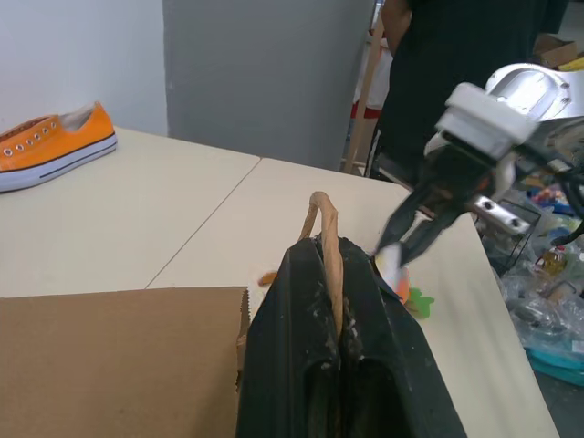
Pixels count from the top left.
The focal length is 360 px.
Which is nearer in depth, point 507,71 or point 424,50? Format: JSON -> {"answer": "point 507,71"}
Which is nearer in depth, point 427,181 or point 321,301? Format: JSON -> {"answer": "point 321,301"}
Which is nearer in depth, point 448,300 or point 423,19? Format: JSON -> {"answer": "point 448,300"}
If I'm looking through this camera, how far away is point 458,100 in mm? Format: JSON -> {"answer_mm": 201}
Report the point-to-point distance between point 507,71 and point 424,50. [mm] Format: JSON -> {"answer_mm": 663}
What's the 3D distance point 423,19 to point 427,181 in mm? Format: JSON -> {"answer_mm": 760}
